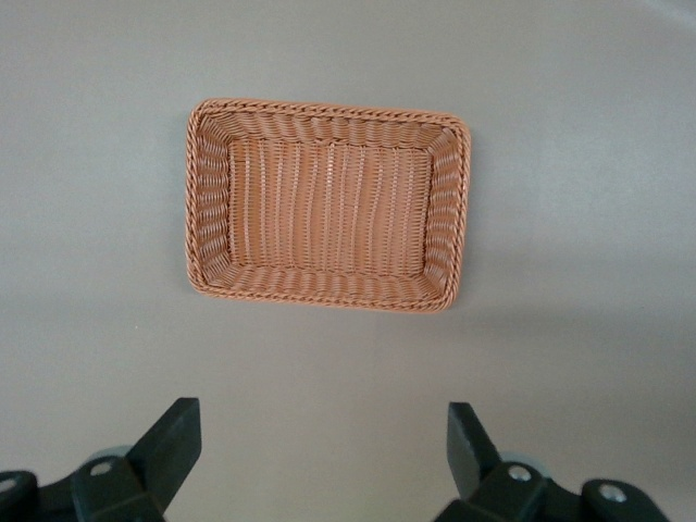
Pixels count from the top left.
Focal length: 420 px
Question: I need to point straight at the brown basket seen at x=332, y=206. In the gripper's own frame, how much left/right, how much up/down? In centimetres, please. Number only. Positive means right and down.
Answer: (-1.7, -10.7)

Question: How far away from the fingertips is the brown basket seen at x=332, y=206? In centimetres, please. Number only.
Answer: 43.6

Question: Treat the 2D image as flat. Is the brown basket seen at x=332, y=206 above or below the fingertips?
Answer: above

